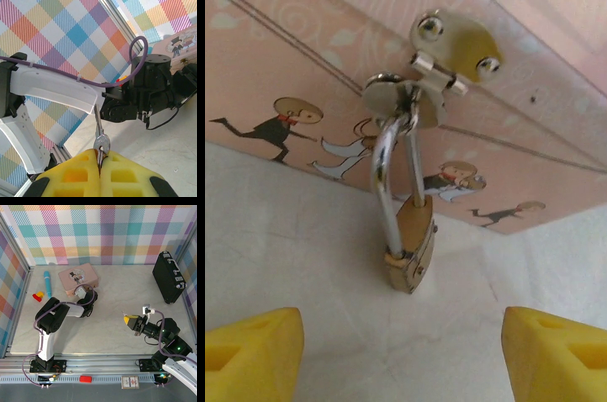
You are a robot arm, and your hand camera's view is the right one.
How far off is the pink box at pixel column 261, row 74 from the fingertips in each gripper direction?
Roughly 3.4 cm left, 6.5 cm up and 1.6 cm forward.
